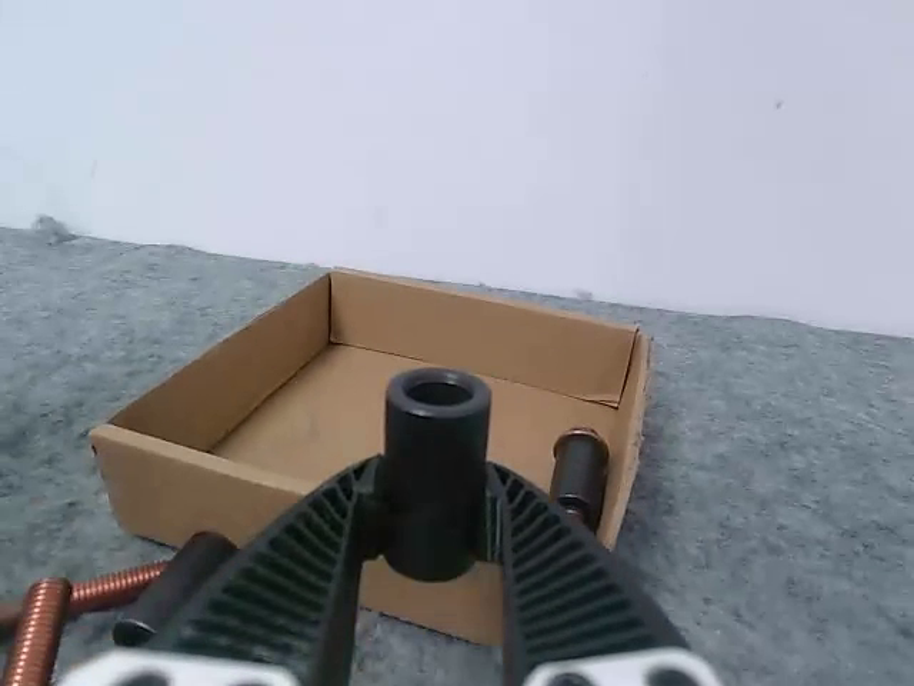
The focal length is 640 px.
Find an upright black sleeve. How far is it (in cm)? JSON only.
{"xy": [436, 430], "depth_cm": 10.3}
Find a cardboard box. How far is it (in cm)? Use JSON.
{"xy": [216, 378], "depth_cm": 24.2}
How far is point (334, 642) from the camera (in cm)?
8.6
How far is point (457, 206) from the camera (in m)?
0.417
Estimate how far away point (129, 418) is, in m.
0.205
